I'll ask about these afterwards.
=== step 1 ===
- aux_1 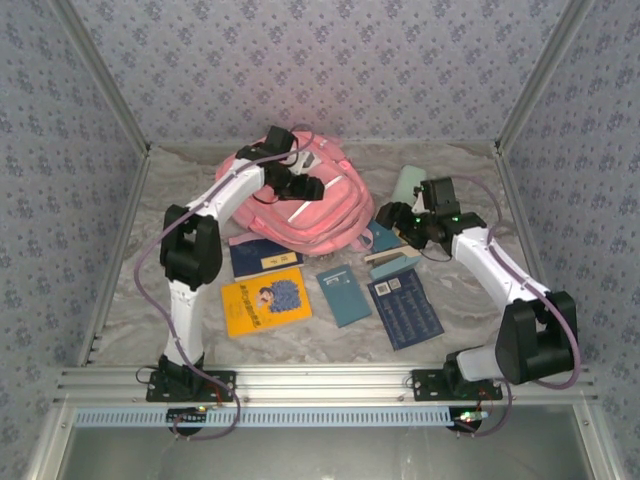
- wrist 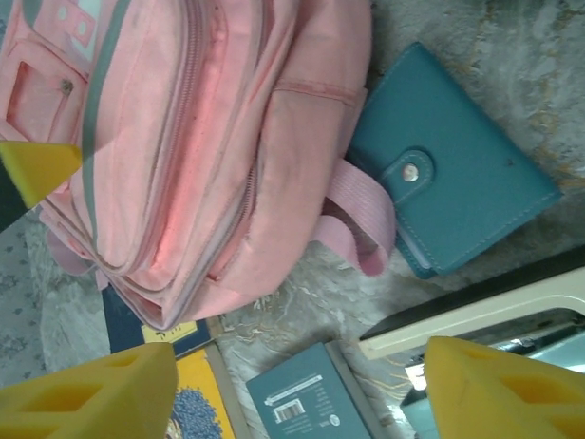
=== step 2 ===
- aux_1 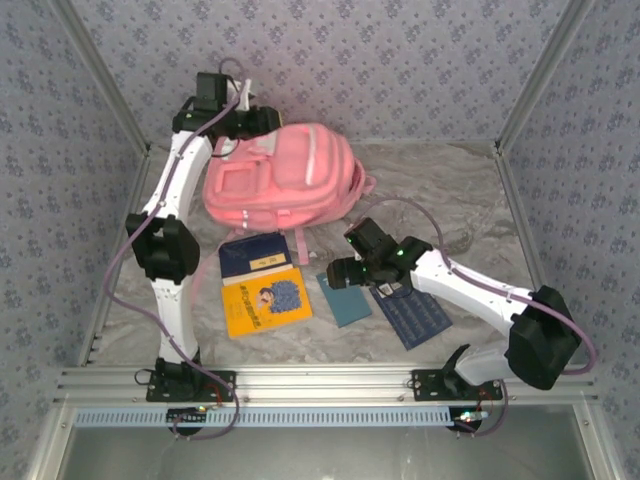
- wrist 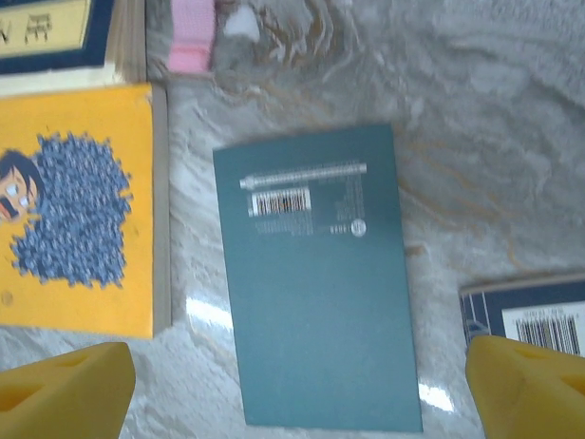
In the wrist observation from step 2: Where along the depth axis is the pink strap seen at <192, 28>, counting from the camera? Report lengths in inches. The distance from the camera to the pink strap seen at <192, 28> is 8.1 inches.
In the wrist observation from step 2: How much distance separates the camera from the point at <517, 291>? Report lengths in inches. The estimated depth of the point at <517, 291> from the camera is 6.5 inches.
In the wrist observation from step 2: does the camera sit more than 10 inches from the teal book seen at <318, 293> Nope.
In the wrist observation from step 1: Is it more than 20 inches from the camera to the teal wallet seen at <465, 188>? Nope.
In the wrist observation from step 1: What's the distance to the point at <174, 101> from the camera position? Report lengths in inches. Measured from the camera, the point at <174, 101> is 8.2 inches away.
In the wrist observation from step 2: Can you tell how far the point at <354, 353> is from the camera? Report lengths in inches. The point at <354, 353> has a depth from the camera of 7.3 inches.
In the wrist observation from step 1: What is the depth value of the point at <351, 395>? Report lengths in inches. In camera coordinates, the point at <351, 395> has a depth of 9.3 inches.
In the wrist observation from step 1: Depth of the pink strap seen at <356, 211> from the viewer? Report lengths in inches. Along the camera's viewing axis, the pink strap seen at <356, 211> is 8.2 inches out.
